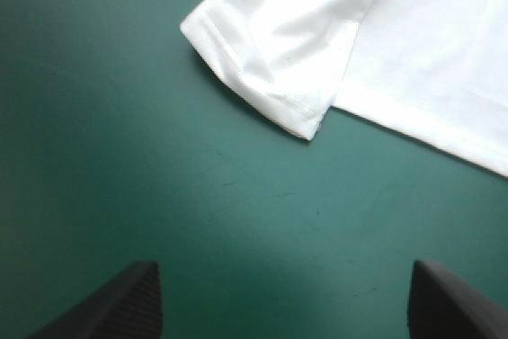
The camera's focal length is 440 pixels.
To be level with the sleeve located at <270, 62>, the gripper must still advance 23 centimeters.
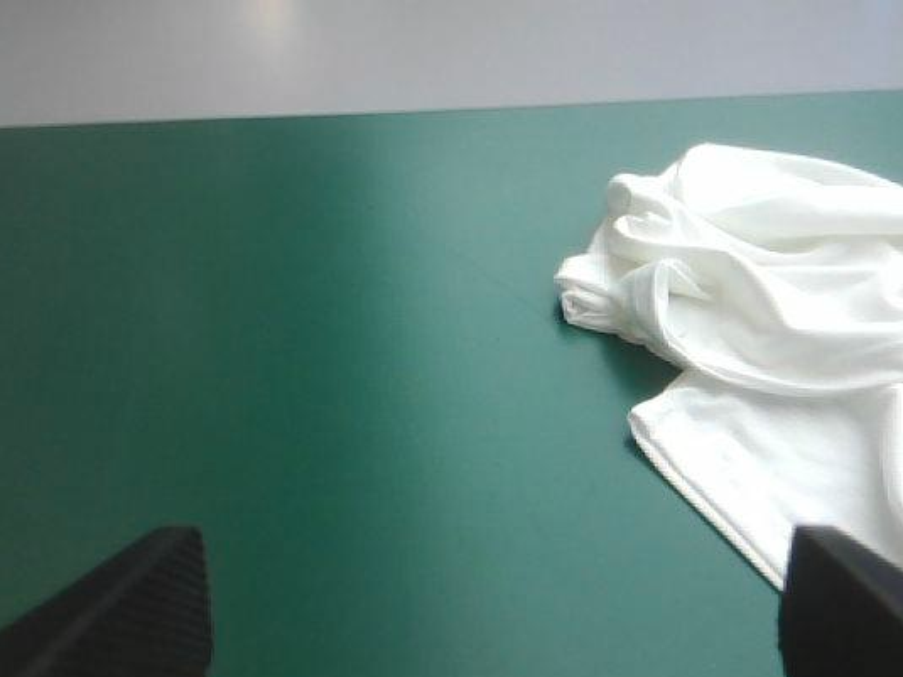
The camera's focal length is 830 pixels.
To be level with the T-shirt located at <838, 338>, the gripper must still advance 29 centimeters.
